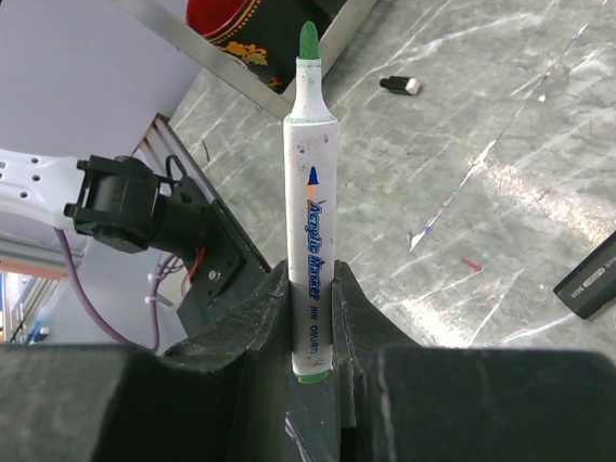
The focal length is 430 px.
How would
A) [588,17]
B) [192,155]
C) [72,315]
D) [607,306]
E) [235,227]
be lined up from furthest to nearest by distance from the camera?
[72,315] > [192,155] > [235,227] > [588,17] > [607,306]

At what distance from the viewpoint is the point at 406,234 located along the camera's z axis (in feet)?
1.120

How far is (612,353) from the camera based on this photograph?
9.08 inches

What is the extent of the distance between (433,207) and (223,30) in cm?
23.5

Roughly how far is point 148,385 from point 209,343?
42 mm

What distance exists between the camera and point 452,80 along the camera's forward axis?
1.155 feet

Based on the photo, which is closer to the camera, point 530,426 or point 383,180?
point 530,426

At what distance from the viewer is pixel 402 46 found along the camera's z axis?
0.401m

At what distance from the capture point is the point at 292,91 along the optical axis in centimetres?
42.9

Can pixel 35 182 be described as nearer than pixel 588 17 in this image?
No

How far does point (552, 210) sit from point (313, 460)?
0.257 meters

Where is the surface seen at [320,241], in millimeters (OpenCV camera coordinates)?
(3, 3, 116)

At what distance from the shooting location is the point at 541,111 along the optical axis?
0.964ft

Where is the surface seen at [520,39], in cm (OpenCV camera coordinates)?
(16.7, -15.0, 32.1)

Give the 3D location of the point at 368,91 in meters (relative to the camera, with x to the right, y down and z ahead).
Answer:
(0.060, -0.138, 0.415)

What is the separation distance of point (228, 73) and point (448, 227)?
232 millimetres

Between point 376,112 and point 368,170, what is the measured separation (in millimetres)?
61

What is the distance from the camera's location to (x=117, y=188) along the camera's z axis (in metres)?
0.421

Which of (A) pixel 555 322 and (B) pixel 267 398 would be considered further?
(A) pixel 555 322

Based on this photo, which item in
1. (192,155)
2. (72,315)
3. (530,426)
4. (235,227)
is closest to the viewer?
(530,426)

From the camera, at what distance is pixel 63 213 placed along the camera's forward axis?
40.3 centimetres

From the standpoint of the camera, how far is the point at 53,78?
0.622 meters

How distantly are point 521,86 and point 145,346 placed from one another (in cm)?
50.5
